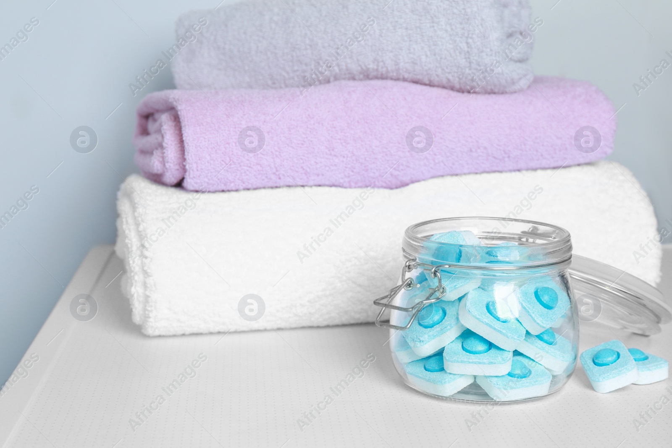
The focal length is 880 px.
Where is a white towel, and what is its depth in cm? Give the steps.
Location: (349, 238)
Edges: (127, 266), (648, 205)
Apparent span = √((648 − 127)² + (266 − 205)²) = 525 px
Real span ≈ 33.3 cm
Depth = focal length × real span / apparent span = 880 × 33.3 / 525 = 55.8 cm
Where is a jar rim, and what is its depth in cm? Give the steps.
Location: (494, 234)
Edges: (404, 232), (570, 242)
Apparent span = √((570 − 404)² + (242 − 232)²) = 166 px
Real span ≈ 10.0 cm
Depth = focal length × real span / apparent span = 880 × 10.0 / 166 = 53.0 cm
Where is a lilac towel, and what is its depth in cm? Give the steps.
Location: (366, 134)
Edges: (134, 140), (614, 124)
Apparent span = √((614 − 134)² + (140 − 124)²) = 480 px
Real span ≈ 31.2 cm
Depth = focal length × real span / apparent span = 880 × 31.2 / 480 = 57.2 cm
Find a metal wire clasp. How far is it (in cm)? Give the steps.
Location: (408, 287)
Edges: (376, 324), (441, 265)
Apparent span = √((441 − 376)² + (324 − 265)²) = 88 px
Real span ≈ 4.8 cm
Depth = focal length × real span / apparent span = 880 × 4.8 / 88 = 48.0 cm
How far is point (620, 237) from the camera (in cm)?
58.6
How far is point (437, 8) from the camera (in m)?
0.580
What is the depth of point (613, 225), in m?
0.585
